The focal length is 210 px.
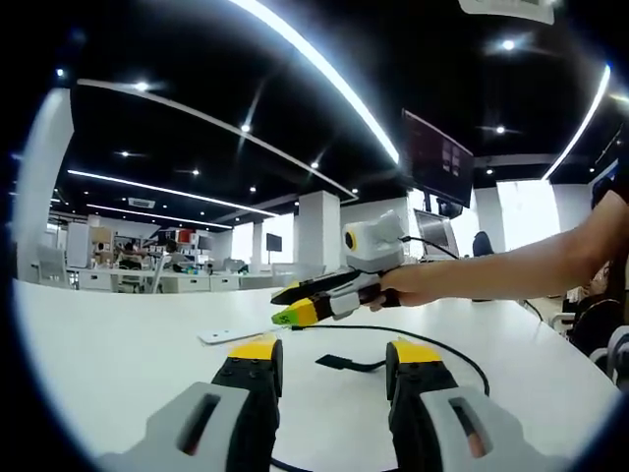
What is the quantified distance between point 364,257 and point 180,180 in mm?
5169

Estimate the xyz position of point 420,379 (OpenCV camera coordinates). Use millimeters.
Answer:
(35, 53, 63)

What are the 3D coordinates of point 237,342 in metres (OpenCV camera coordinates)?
(-0.168, 0.178, 0.312)

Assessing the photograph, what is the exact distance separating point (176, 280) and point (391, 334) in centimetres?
210.5

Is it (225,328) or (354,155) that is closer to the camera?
(225,328)

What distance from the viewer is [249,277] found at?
8.025ft

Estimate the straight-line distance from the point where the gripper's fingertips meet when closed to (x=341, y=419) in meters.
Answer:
0.11

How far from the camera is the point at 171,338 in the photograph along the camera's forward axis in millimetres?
260

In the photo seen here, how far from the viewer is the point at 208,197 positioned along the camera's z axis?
4.57 metres

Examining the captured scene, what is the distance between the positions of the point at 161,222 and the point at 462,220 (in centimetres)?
867.7

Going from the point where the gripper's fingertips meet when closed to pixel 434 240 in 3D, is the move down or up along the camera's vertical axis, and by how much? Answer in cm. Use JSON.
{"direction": "up", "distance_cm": 6.2}

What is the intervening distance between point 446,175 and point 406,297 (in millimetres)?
877

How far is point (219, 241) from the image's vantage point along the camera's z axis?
20.680 feet

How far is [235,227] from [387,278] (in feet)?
22.75

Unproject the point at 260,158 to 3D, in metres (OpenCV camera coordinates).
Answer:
(-1.302, -1.548, 3.449)

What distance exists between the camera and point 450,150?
0.87 meters

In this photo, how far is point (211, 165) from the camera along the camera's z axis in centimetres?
342.2

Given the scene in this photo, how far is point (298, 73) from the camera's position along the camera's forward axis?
1.73 metres

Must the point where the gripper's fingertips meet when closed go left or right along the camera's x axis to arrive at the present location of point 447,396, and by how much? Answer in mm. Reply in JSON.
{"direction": "right", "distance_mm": 40}

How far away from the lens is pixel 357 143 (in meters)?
3.07

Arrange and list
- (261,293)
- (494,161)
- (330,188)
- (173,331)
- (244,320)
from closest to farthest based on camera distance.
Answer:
1. (173,331)
2. (244,320)
3. (261,293)
4. (494,161)
5. (330,188)

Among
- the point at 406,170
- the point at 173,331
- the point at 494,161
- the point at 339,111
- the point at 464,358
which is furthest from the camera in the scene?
the point at 494,161

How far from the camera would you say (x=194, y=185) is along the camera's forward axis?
4028 mm

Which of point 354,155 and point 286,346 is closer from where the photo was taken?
point 286,346

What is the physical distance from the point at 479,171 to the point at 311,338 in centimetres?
445.1

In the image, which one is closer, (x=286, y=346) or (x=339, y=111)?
(x=286, y=346)

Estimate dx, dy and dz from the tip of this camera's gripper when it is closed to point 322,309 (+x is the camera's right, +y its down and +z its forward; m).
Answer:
(-0.007, 0.022, 0.095)
